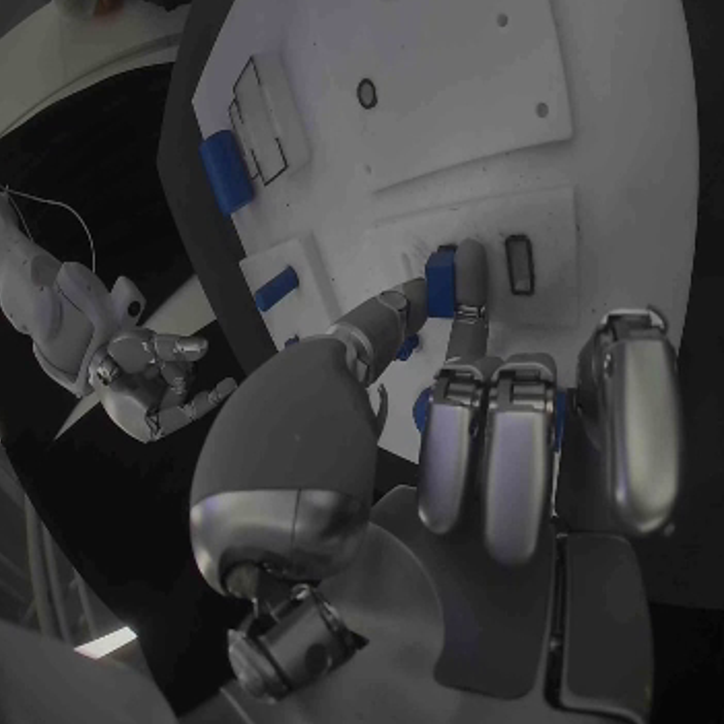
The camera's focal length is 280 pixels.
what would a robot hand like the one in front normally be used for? gripping and moving things
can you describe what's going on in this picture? a robot hand with metallic fingers is holding a blue block over a white table with pale boards and other blue pieces, while another robot hand is off to the left.
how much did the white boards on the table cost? i can't tell what they cost from a photo.
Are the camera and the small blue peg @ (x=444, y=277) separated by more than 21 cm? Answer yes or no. No.
